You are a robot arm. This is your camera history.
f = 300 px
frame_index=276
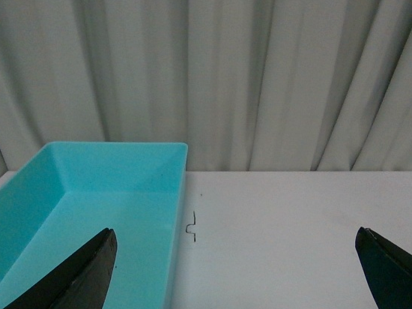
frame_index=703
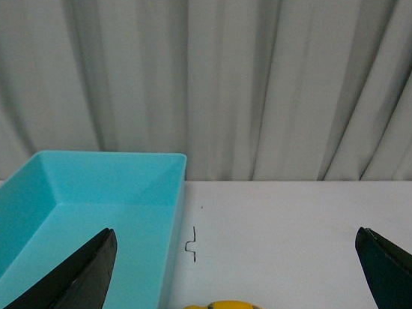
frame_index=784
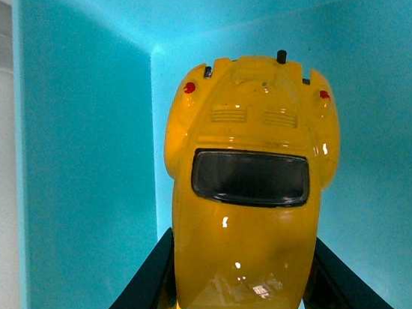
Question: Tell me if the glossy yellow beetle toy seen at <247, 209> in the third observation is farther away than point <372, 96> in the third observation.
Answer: no

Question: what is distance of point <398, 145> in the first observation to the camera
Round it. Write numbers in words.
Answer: twenty-one inches

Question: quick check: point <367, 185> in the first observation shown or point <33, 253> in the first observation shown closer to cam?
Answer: point <33, 253> in the first observation shown

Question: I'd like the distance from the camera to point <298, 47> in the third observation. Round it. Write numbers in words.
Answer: eight inches

